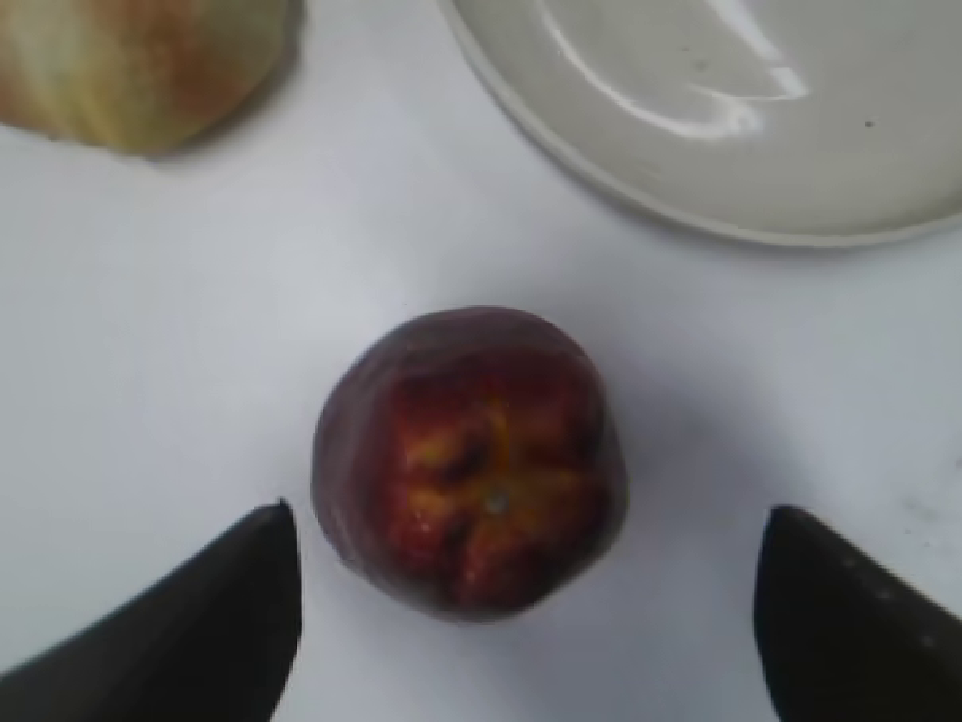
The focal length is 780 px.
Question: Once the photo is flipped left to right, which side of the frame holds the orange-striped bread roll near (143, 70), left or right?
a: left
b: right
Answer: b

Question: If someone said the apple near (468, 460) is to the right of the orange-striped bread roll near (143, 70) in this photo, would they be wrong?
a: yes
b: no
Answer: b

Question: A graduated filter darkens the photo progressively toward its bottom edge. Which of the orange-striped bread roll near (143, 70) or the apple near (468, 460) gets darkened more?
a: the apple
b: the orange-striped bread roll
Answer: a

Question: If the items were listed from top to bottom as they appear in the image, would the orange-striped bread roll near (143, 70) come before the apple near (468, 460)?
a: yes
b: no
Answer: a

